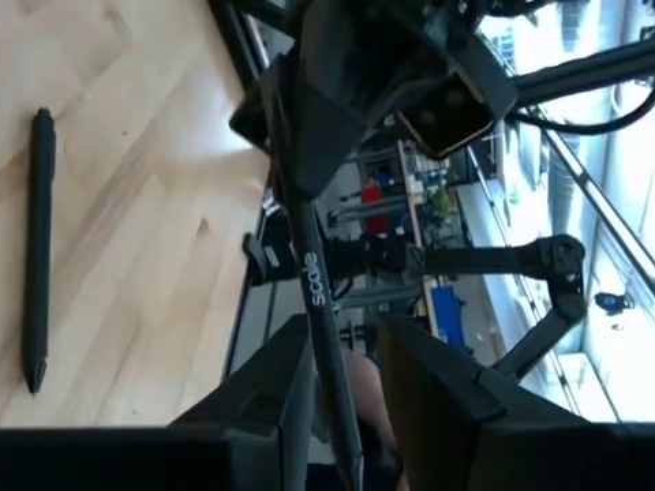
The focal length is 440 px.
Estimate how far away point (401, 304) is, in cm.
396.0
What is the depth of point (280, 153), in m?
0.153
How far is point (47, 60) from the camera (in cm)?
24.0
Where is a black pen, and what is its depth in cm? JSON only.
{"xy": [42, 141], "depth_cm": 22.0}
